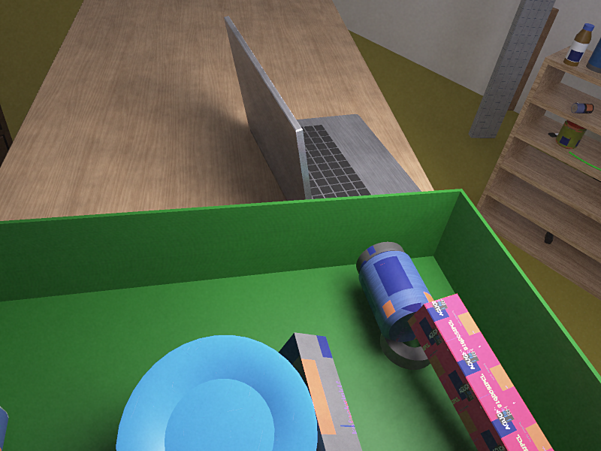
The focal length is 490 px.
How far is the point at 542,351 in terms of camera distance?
49.0cm

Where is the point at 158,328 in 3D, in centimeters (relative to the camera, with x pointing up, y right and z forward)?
(-11.7, -16.0, 55.3)

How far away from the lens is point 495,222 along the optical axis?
2.064 m

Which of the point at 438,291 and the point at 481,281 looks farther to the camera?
the point at 438,291

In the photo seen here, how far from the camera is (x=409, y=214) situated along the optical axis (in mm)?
617

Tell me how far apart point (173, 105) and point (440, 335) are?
0.671 m

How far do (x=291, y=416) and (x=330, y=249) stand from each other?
26.0cm

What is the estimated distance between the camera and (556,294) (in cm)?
182.1

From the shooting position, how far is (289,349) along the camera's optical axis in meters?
0.459

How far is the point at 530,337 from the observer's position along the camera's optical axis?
507 millimetres

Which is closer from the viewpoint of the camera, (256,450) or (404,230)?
(256,450)

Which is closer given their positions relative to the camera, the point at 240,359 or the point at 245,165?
the point at 240,359

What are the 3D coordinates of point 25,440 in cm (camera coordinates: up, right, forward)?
(-19.8, -25.2, 45.0)

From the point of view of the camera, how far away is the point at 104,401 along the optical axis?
1.591ft

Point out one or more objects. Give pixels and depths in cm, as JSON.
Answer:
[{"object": "jar", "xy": [392, 289], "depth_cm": 52.7}, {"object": "laptop", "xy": [327, 141], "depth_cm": 85.8}]

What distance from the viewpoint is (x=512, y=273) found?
1.724 ft

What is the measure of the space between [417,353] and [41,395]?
39.1 centimetres

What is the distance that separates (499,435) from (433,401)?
4.45 inches
